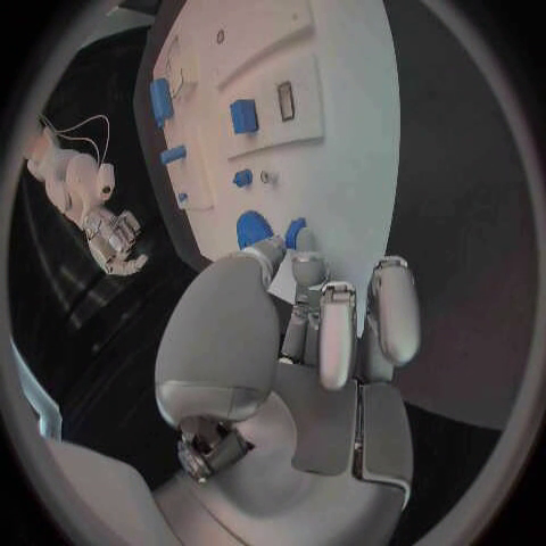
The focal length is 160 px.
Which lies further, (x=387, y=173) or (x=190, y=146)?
(x=190, y=146)

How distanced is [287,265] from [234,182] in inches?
3.90

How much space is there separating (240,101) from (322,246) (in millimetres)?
128

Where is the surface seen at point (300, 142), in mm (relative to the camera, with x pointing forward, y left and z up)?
(107, -21, 84)

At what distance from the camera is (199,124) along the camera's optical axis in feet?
0.508

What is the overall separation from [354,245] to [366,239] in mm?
12

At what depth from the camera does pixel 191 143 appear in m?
0.179

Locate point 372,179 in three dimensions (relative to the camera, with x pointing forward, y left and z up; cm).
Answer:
(8.8, -6.9, 5.3)

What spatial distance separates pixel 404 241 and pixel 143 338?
3.916 ft

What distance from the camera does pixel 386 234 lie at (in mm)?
100

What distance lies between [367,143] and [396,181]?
0.093ft

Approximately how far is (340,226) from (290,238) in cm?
4.4

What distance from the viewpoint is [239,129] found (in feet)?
0.343

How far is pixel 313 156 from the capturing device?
10.6 cm

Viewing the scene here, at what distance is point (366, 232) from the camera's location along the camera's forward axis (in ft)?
0.360

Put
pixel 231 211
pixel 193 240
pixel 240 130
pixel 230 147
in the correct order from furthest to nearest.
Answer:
1. pixel 193 240
2. pixel 231 211
3. pixel 230 147
4. pixel 240 130

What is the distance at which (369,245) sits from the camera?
0.371 ft

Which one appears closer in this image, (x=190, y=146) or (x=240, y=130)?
(x=240, y=130)

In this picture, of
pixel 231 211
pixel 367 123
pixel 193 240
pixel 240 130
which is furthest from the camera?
pixel 193 240

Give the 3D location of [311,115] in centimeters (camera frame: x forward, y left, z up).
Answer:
(8.6, -2.5, 8.9)

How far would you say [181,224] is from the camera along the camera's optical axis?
0.394 metres

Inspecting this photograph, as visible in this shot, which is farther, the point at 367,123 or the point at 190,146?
the point at 190,146

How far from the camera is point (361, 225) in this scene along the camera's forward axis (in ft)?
0.363
